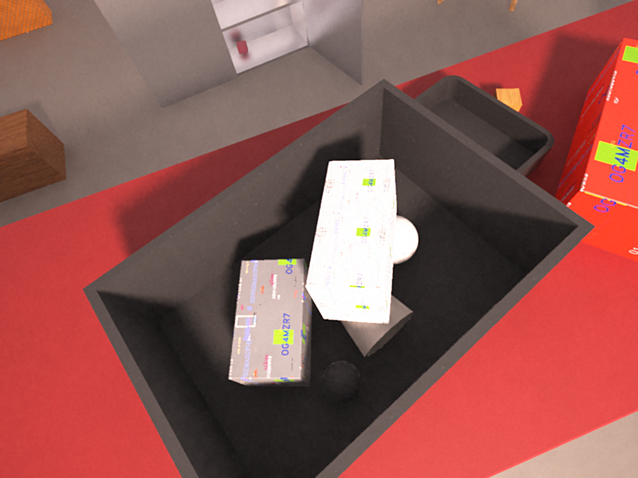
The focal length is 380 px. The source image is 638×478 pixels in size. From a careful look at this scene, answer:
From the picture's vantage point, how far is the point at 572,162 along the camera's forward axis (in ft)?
1.503

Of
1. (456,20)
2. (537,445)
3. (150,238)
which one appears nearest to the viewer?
(537,445)

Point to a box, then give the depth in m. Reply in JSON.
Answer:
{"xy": [355, 242], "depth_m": 0.316}

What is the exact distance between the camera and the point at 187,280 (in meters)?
0.431

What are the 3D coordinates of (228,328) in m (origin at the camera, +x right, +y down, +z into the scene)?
(-0.105, 0.104, 0.437)

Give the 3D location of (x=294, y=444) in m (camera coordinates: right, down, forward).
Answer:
(-0.024, 0.205, 0.377)

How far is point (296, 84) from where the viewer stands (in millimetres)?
1951

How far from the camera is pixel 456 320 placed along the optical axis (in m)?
0.414

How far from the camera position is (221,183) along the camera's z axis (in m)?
0.536

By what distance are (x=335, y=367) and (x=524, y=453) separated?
19.4cm

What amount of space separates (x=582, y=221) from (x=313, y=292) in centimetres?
24.1

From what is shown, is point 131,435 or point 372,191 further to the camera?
point 131,435

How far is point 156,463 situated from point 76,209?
0.363m

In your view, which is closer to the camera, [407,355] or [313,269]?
[313,269]

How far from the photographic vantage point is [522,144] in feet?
1.661

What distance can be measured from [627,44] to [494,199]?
28.7cm

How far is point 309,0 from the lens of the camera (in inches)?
71.10

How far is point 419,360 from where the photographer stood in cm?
40.0
